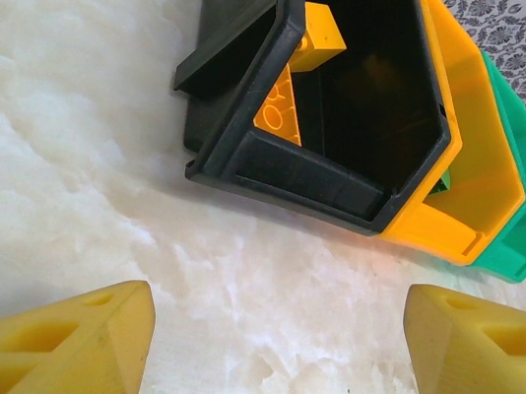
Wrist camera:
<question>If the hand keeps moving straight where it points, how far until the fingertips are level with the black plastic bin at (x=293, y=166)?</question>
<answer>Along the tool axis, the black plastic bin at (x=293, y=166) sits beyond the tool tip by 7.8 centimetres.</answer>
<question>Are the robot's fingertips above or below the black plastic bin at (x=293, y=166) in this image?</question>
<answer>In the image, the robot's fingertips are below the black plastic bin at (x=293, y=166).</answer>
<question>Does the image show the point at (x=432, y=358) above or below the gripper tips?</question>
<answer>In the image, the point at (x=432, y=358) is below the gripper tips.</answer>
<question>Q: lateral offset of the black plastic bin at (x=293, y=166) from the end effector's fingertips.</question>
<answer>Laterally, the black plastic bin at (x=293, y=166) lies away from the gripper tips by 0.6 centimetres to the right.</answer>
